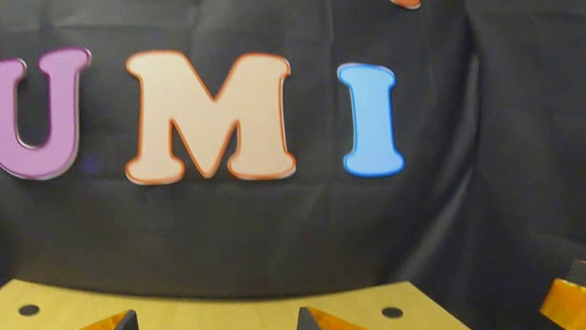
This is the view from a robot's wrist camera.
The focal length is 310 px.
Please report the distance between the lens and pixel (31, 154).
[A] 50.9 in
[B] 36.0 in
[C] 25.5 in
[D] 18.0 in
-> D
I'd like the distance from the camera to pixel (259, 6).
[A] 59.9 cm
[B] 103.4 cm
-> A
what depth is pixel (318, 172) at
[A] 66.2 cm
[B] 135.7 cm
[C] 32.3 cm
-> A
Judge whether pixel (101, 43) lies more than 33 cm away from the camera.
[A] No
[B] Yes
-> B
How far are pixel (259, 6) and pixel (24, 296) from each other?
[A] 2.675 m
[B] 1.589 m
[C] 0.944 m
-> C
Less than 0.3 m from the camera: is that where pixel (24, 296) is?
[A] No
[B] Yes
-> A
